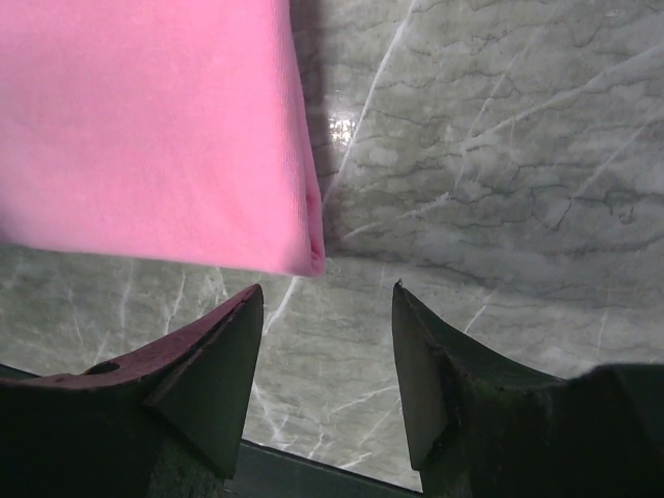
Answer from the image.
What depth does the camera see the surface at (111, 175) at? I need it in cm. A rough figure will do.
16 cm.

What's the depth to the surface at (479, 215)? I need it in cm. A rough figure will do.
14 cm.

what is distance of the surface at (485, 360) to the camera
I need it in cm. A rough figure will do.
8 cm.

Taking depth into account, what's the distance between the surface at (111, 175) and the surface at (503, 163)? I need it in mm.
150 mm.

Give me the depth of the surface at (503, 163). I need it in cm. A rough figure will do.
13 cm.

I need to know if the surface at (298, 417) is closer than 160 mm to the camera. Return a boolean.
False

